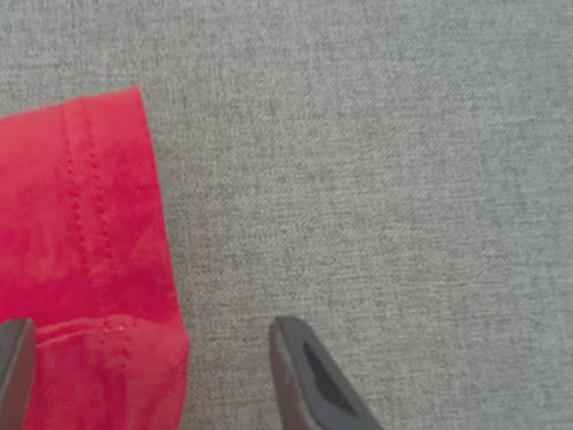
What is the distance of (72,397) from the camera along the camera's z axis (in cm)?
10.1

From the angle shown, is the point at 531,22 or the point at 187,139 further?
the point at 531,22

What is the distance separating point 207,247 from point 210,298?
1.2 centimetres

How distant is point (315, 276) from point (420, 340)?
2.7 cm

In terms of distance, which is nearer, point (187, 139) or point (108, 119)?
point (108, 119)

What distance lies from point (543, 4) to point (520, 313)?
8.6cm

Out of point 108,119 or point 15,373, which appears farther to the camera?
point 108,119

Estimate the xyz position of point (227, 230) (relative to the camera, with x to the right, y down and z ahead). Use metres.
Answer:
(-0.014, 0.004, 0.137)

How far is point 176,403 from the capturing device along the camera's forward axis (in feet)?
0.354

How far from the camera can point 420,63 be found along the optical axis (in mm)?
162

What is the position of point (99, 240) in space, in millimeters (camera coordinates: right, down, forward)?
(-36, 5, 112)

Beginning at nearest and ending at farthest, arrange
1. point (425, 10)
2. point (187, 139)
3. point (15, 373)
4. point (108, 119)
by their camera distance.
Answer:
1. point (15, 373)
2. point (108, 119)
3. point (187, 139)
4. point (425, 10)

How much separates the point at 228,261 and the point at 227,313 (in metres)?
0.012

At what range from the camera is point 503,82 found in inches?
6.52

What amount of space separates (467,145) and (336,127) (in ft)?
0.106

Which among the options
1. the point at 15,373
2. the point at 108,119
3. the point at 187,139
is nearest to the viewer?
the point at 15,373

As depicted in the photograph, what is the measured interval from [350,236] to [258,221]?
0.022 m

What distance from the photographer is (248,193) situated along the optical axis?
0.141 metres

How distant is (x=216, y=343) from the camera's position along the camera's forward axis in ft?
0.421

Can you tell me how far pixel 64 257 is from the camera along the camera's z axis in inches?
4.33

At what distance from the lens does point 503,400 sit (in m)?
0.139

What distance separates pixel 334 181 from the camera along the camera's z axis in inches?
5.76

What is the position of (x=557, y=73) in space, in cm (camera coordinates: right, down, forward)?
(6.8, -3.6, 17.0)
